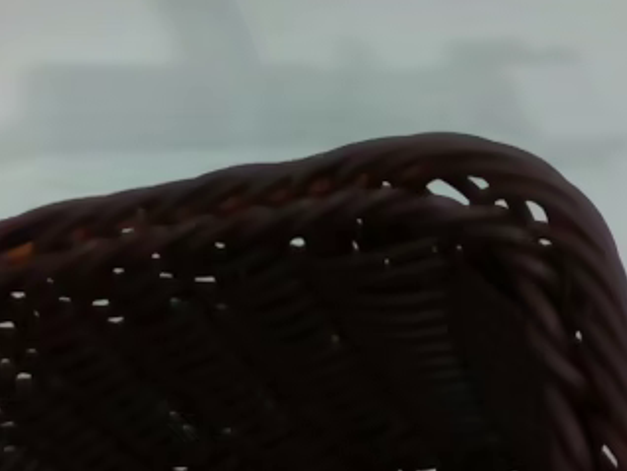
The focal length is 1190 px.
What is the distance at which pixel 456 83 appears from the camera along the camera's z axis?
2.187 ft

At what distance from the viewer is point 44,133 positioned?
544 mm

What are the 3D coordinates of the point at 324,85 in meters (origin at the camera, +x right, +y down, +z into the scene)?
(0.006, -0.078, 0.629)

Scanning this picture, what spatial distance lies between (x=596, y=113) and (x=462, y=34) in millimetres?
89

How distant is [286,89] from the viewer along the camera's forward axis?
0.617 meters

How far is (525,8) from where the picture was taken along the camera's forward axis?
0.738m

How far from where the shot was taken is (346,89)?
0.632m

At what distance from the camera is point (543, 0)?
0.750 metres

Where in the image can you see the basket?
(251, 436)

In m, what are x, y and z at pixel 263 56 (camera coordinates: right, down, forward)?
(-0.026, -0.093, 0.629)

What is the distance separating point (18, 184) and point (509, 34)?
325 millimetres

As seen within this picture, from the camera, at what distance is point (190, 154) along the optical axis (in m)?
0.565

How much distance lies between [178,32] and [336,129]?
95 millimetres

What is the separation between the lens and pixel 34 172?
0.527 m
